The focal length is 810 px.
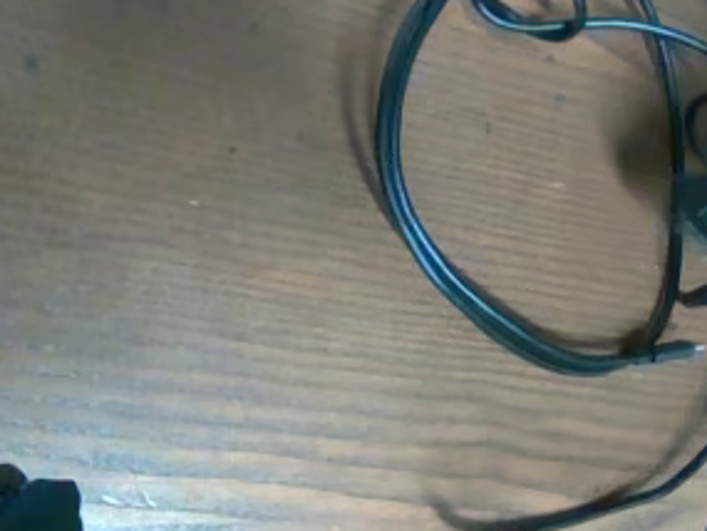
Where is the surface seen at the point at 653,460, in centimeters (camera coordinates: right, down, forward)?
(12.4, 8.1, 32.8)

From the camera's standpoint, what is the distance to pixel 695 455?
1.109 ft

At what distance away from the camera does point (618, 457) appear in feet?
1.05

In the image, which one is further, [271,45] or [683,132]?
[683,132]

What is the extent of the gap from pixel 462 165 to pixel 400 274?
0.161ft

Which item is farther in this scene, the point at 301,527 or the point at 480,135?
the point at 480,135

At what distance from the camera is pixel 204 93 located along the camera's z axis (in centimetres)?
25.9

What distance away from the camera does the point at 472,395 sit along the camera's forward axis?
293mm

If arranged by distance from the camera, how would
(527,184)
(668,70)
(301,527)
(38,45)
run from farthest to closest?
(668,70), (527,184), (301,527), (38,45)

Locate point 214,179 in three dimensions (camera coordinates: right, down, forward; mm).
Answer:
(-44, -27, 258)

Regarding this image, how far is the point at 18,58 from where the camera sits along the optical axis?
237 millimetres

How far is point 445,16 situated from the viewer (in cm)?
29.9

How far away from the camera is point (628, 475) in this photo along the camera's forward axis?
32.1 centimetres

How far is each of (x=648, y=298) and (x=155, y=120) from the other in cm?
21.1

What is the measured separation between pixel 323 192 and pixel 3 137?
9.8 cm

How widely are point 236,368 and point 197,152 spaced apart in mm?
69

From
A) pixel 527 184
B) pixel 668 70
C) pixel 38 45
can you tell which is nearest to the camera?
pixel 38 45

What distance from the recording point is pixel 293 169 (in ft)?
0.89

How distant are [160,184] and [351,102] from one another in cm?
7.3

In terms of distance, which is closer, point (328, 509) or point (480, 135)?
point (328, 509)

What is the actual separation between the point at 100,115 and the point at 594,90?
19.6cm

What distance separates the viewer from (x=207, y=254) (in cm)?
25.6

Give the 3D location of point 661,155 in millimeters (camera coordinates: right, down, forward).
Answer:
(135, -48, 343)
